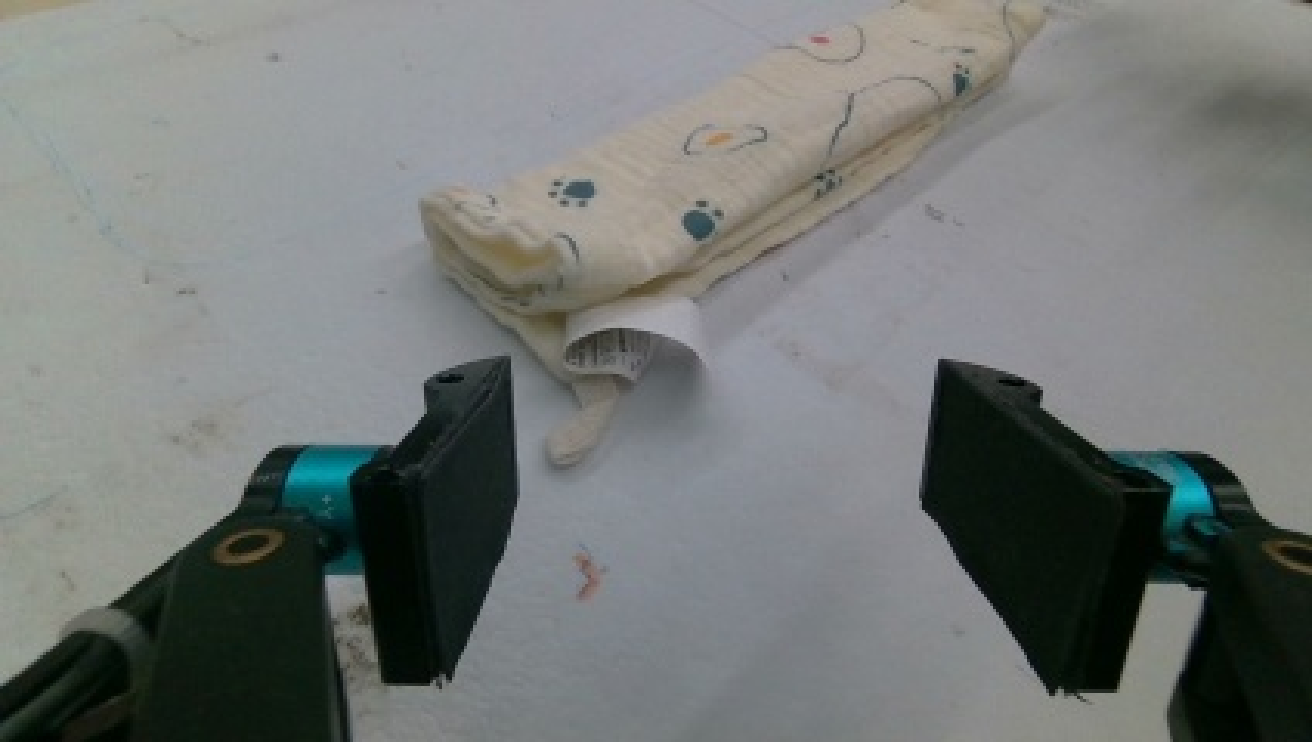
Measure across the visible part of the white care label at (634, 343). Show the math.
Actual span ~ 2.1 cm
Endpoints: (634, 298), (634, 378)
Apparent span = 378 - 298 = 80 px
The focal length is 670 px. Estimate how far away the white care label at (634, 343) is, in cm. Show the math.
Depth = focal length * actual span / apparent span = 670 * 2.1 / 80 = 17.6 cm
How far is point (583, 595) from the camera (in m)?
0.149
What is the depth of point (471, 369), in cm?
9.7
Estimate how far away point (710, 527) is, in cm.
16.2
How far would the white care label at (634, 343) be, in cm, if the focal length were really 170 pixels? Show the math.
Depth = focal length * actual span / apparent span = 170 * 2.1 / 80 = 4.5 cm
